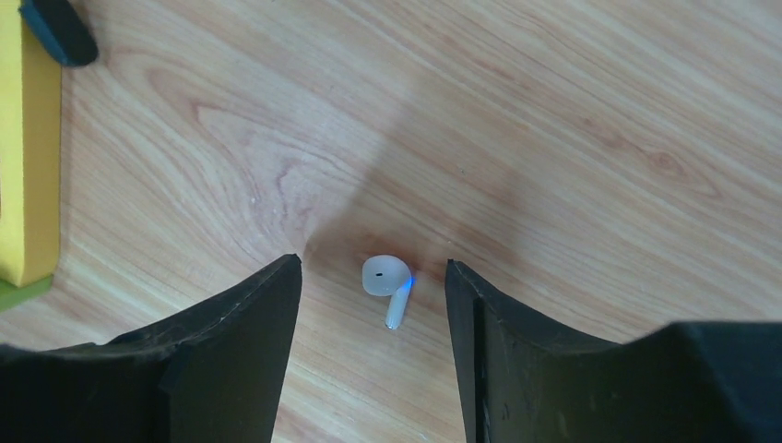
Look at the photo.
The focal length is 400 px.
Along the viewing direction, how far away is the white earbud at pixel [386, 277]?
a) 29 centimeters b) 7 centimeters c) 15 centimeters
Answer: c
